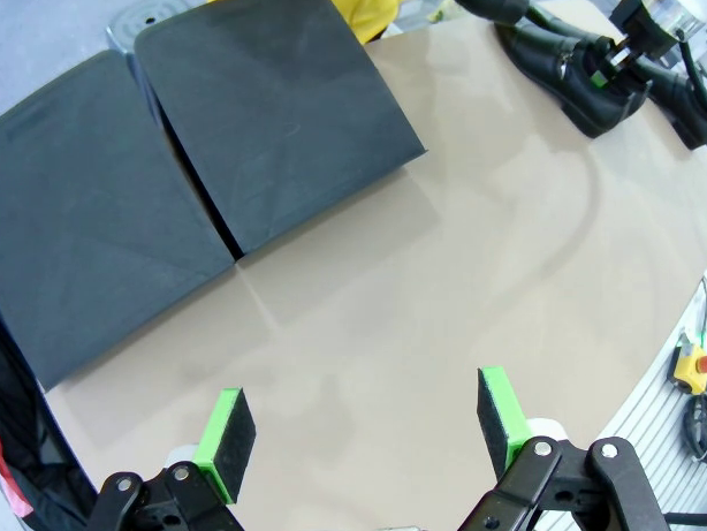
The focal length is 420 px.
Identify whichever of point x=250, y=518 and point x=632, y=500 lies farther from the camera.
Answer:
point x=250, y=518
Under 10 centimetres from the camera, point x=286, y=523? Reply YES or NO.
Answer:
NO
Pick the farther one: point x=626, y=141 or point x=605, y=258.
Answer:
point x=626, y=141
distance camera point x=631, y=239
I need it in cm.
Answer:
52.7
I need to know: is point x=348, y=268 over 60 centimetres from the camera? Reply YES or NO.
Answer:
NO
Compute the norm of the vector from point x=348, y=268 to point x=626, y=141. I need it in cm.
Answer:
54.6
